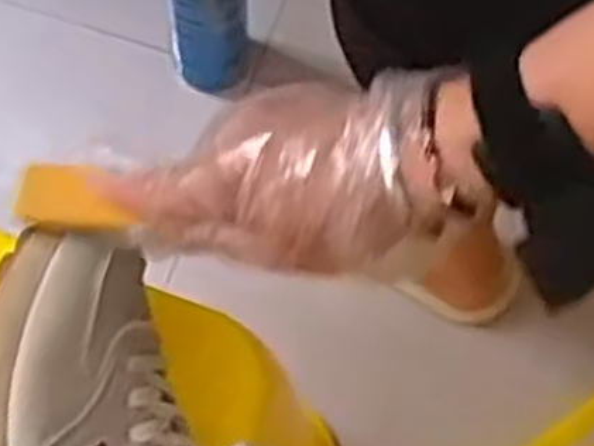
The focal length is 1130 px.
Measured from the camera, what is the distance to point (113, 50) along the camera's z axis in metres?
0.94

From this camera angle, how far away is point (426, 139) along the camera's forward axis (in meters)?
0.41

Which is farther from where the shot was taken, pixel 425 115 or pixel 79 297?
pixel 79 297

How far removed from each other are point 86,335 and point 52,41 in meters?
0.54

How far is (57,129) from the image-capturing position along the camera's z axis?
94.7 centimetres

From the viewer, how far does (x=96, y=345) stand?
47.0cm

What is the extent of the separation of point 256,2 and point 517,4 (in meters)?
0.42

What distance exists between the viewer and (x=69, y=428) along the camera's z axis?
45.1 cm

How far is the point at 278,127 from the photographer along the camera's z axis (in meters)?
0.44

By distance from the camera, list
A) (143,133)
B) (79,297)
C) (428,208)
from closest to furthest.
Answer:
(428,208) → (79,297) → (143,133)

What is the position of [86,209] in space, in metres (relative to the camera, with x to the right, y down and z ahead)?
(-0.089, -0.006, 0.473)

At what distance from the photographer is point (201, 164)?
0.43 meters

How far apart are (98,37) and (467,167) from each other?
0.60 meters

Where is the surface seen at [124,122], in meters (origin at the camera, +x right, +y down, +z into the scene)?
(-0.145, -0.085, 0.942)

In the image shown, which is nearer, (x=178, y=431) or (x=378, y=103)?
(x=378, y=103)

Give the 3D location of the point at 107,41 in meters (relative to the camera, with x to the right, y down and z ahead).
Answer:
(-0.160, -0.154, 0.943)

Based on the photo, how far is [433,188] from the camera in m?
0.41

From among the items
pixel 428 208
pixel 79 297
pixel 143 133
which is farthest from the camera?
pixel 143 133

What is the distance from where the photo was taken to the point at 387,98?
43.7cm

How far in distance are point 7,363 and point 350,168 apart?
0.527ft

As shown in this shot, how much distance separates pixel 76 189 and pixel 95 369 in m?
0.07

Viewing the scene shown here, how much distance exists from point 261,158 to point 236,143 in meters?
0.01
